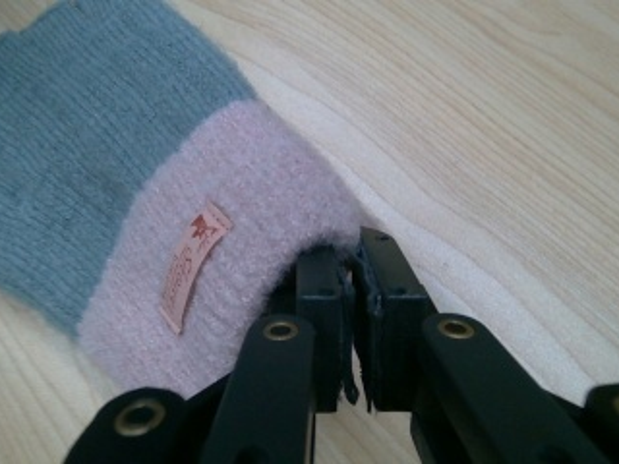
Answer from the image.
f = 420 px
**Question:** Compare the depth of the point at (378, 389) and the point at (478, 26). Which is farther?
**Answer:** The point at (478, 26) is more distant.

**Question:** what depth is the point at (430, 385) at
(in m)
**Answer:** It's 0.07 metres away.

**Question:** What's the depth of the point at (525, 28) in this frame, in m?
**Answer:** 0.18 metres, roughly.

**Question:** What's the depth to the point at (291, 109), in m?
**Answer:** That's 0.17 metres.

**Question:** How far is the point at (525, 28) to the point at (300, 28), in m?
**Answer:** Around 0.10 metres, point to point.

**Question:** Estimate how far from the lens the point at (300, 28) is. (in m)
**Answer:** Somewhere near 0.19 metres.

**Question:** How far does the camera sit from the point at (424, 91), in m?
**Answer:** Maybe 0.17 metres.

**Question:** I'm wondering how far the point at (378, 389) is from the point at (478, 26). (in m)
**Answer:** Roughly 0.17 metres.

